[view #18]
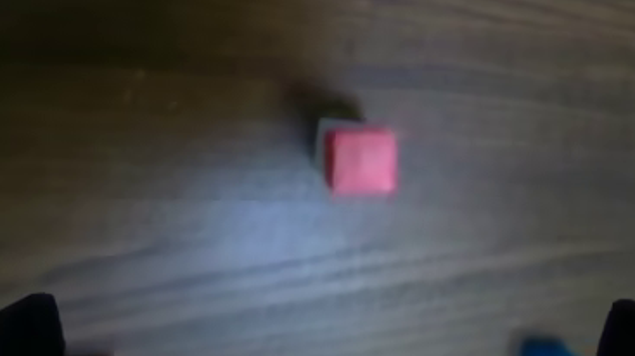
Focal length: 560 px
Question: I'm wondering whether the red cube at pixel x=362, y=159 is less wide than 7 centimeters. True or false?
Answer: true

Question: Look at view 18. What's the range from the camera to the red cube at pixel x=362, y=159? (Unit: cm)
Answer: around 24.2 centimeters

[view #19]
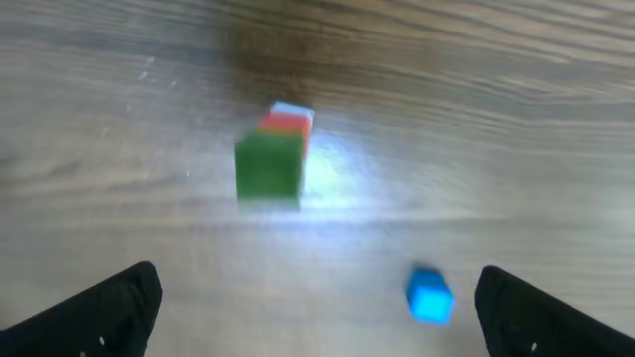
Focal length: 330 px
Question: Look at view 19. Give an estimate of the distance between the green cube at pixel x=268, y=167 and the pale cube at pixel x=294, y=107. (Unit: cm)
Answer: around 9.9 centimeters

